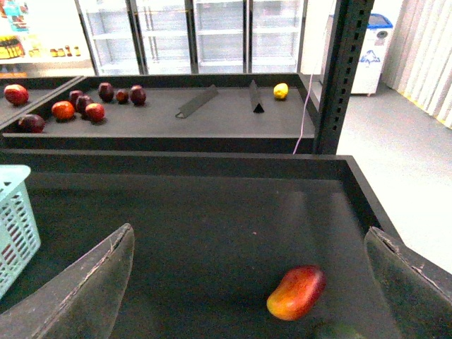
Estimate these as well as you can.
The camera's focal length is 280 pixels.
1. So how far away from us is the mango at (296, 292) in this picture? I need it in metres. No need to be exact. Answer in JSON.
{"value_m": 0.46}
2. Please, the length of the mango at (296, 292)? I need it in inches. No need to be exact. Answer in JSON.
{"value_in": 5}
